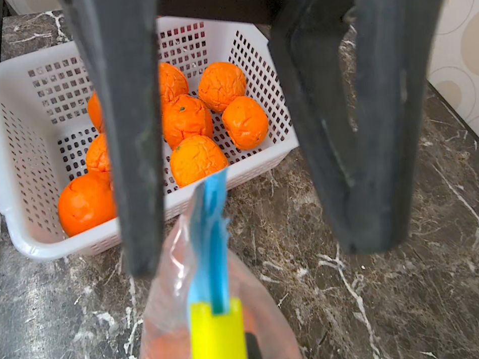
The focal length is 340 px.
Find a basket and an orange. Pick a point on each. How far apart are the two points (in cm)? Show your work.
Basket: pixel (37, 90), depth ≈ 43.9 cm
Orange: pixel (222, 85), depth ≈ 46.9 cm
Gap across the image ≈ 23.9 cm
Depth gap = 46.9 - 43.9 = 3.0 cm
Total distance = √(gap across the image² + depth gap²) = √(23.9² + 3.0²) = 24.1 cm
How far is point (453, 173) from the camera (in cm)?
50.3
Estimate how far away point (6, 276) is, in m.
0.375
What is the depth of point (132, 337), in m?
0.351
